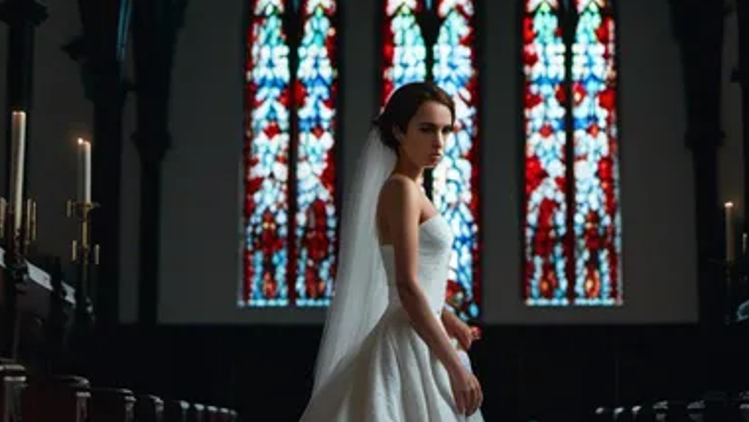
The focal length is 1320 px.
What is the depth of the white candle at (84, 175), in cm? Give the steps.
Endpoints: (84, 138), (84, 204)
Actual size: about 36.3 cm
Apparent size = 204 - 138 = 66 px
Depth = focal length * actual size / apparent size = 1320 * 36.3 / 66 = 726.0 cm
